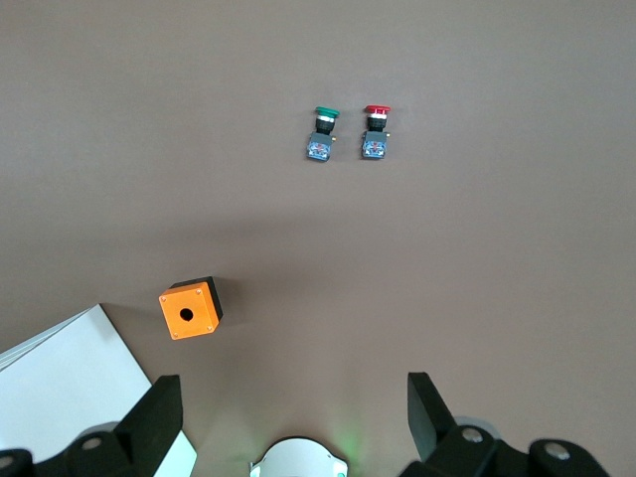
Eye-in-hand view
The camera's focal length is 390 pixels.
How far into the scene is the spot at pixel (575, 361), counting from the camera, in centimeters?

70.0 centimeters

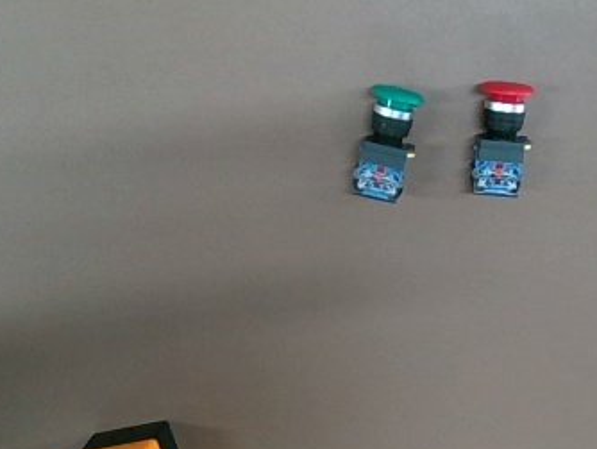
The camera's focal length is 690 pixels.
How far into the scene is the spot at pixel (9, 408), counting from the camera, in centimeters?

62.5 centimeters

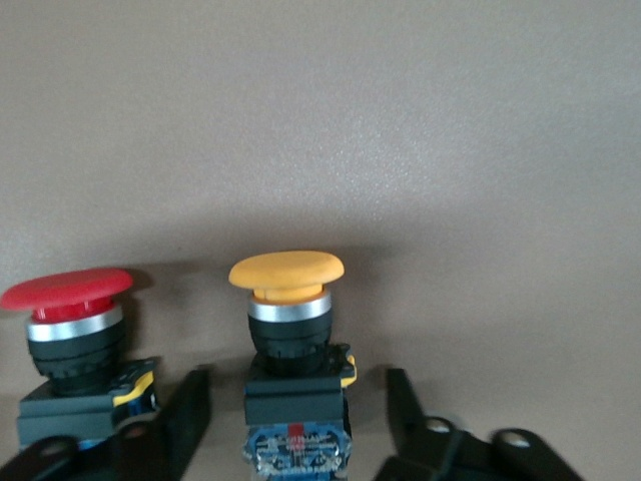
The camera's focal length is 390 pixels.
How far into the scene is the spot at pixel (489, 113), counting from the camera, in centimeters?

15.1 centimeters

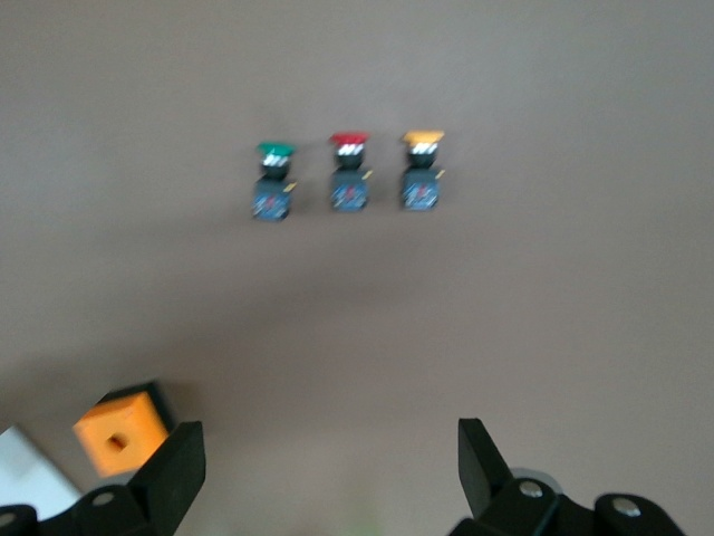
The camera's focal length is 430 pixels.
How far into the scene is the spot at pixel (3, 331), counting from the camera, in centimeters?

53.7 centimeters

